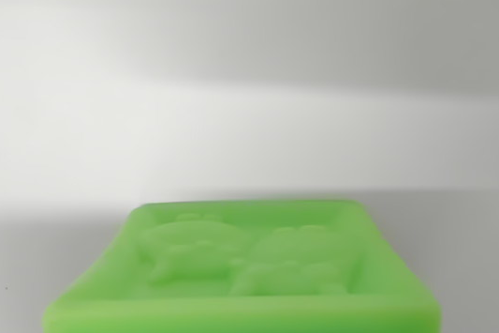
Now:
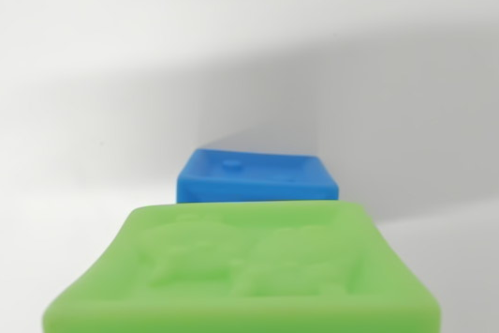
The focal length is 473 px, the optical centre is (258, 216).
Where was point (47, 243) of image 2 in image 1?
out of view
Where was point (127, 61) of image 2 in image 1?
out of view
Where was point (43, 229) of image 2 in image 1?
out of view
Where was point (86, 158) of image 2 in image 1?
out of view
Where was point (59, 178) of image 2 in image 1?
out of view
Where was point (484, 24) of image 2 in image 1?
out of view
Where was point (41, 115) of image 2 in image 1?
out of view
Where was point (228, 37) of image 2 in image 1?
out of view
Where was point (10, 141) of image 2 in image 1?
out of view
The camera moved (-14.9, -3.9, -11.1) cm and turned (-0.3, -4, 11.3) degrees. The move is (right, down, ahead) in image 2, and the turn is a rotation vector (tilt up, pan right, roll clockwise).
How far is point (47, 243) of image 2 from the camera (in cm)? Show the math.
Same point in image 1: out of view, so can't triangulate
Estimated depth ≈ 21.6 cm
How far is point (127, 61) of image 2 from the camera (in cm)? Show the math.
Same point in image 1: out of view, so can't triangulate
Estimated depth ≈ 19.3 cm
